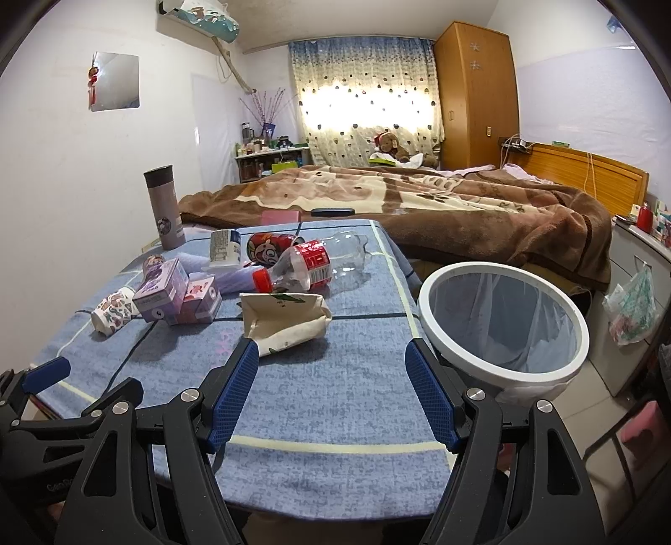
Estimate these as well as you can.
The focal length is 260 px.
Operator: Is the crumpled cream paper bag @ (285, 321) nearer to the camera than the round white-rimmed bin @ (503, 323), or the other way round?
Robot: It looks like the crumpled cream paper bag is nearer.
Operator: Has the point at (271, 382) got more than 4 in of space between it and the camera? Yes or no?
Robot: Yes.
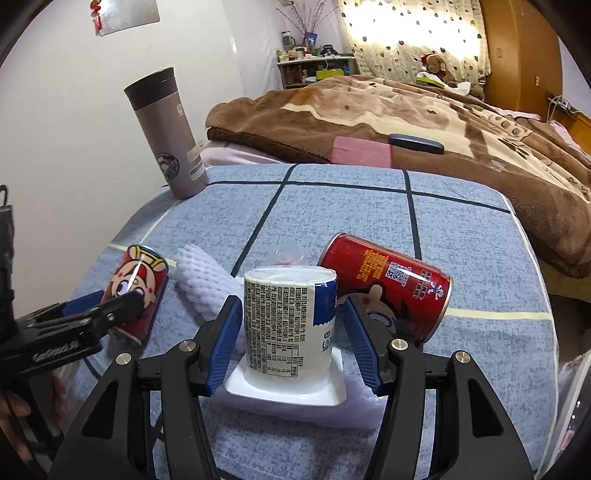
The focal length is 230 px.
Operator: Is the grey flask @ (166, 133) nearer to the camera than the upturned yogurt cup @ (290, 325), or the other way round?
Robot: It looks like the upturned yogurt cup is nearer.
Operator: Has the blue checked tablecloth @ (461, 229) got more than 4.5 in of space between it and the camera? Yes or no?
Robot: Yes.
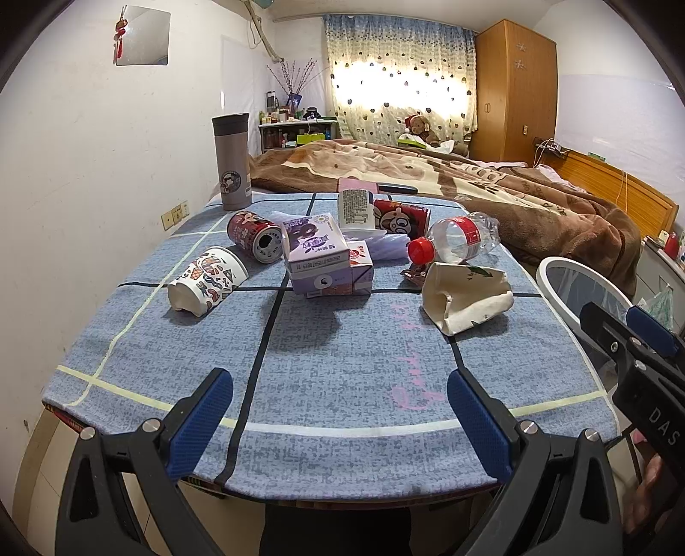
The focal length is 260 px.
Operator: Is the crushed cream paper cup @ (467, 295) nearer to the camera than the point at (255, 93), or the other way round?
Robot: It looks like the crushed cream paper cup @ (467, 295) is nearer.
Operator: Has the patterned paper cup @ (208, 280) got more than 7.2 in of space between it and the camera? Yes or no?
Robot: Yes.
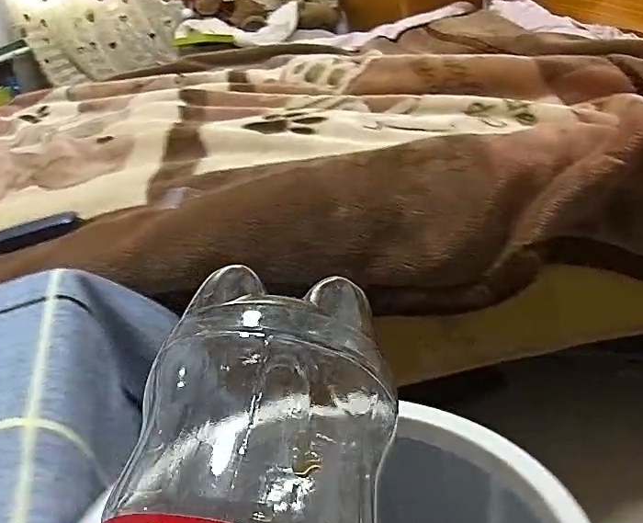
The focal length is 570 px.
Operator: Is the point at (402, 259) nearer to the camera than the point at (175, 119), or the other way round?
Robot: It looks like the point at (402, 259) is nearer.
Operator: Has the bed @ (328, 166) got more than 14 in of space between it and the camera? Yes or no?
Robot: Yes.
